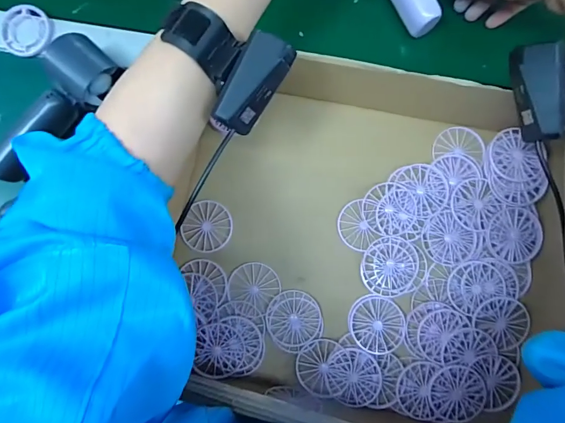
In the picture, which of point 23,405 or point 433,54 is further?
point 433,54

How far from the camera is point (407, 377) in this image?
1.113 ft

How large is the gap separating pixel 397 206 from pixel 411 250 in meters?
0.043

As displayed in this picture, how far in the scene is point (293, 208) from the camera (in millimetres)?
367

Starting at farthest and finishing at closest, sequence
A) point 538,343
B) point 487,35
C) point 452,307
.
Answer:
point 487,35 > point 452,307 > point 538,343

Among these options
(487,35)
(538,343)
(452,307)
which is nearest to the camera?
(538,343)

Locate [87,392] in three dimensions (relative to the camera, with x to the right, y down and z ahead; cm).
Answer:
(-8.8, 8.2, 17.3)

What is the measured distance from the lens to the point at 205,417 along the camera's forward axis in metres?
0.246

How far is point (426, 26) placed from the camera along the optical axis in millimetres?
359

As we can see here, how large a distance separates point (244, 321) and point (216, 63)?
22.5 centimetres

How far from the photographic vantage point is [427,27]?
1.182 ft

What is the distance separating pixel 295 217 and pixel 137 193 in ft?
0.559

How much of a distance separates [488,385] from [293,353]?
176mm

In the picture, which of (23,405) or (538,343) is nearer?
(23,405)

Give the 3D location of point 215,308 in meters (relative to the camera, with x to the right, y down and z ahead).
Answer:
(-0.063, 0.091, 0.354)

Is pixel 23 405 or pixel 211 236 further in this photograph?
pixel 211 236

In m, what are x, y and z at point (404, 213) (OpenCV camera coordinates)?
(0.116, 0.001, 0.354)

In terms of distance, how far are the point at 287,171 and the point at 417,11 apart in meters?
0.196

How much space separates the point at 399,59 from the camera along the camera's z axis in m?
0.421

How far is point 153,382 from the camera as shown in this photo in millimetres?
196

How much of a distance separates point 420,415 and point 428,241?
0.514 ft

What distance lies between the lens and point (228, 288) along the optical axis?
360 millimetres

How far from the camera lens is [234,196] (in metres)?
0.369
